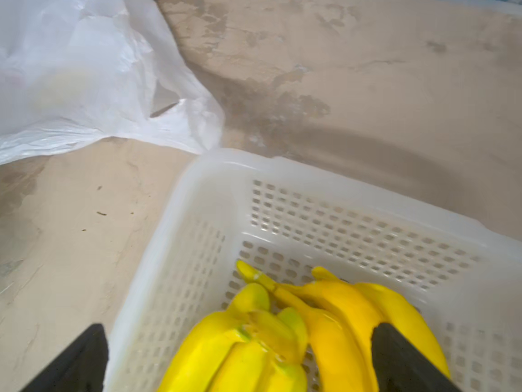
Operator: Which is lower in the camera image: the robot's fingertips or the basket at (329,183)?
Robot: The robot's fingertips
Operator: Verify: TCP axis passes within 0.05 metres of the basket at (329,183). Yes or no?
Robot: No
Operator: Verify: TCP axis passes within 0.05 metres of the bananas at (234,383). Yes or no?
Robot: No
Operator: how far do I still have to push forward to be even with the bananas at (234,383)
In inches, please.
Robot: Roughly 2.7 inches
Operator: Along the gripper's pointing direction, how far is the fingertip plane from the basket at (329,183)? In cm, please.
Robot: Roughly 13.5 centimetres
